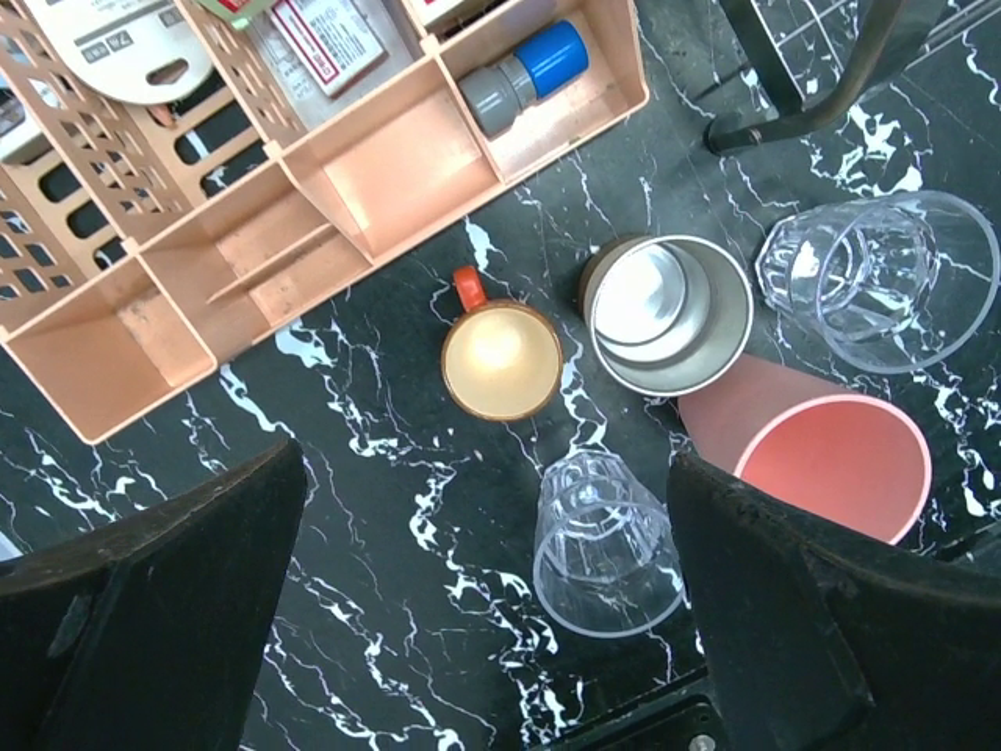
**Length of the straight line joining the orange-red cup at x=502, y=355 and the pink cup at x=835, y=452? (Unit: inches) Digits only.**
7.1

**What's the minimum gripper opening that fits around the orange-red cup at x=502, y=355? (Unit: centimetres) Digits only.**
6.1

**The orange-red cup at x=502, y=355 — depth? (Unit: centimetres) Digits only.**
32.7

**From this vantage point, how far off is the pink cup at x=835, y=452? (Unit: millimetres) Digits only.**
317

